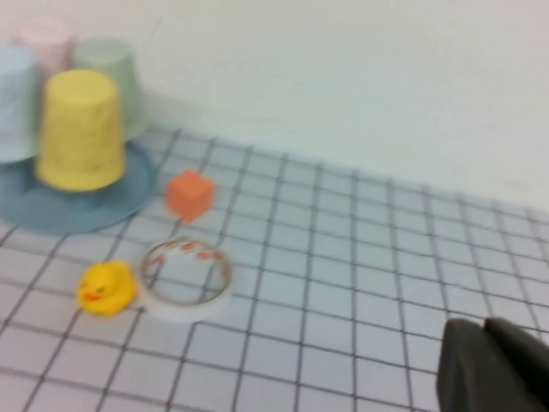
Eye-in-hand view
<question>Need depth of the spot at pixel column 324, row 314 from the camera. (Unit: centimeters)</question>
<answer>51.2</answer>
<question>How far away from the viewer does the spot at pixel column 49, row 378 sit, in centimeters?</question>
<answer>40.4</answer>
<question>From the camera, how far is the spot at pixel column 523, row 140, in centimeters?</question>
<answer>68.0</answer>
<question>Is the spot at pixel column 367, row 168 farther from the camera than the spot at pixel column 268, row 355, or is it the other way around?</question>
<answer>spot at pixel column 367, row 168</answer>
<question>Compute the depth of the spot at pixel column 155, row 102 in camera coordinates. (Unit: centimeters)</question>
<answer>70.5</answer>
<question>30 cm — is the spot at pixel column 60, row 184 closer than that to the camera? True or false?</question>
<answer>false</answer>
